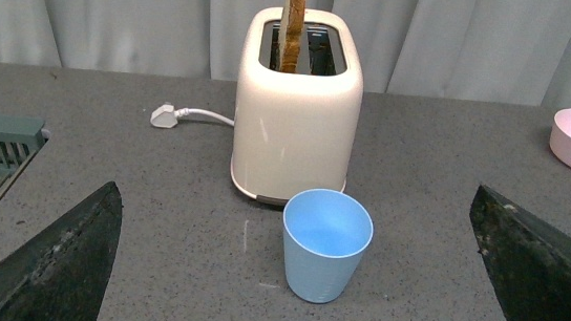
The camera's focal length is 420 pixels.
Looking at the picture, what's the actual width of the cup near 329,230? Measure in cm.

7.2 cm

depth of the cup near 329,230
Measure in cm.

41.3 cm

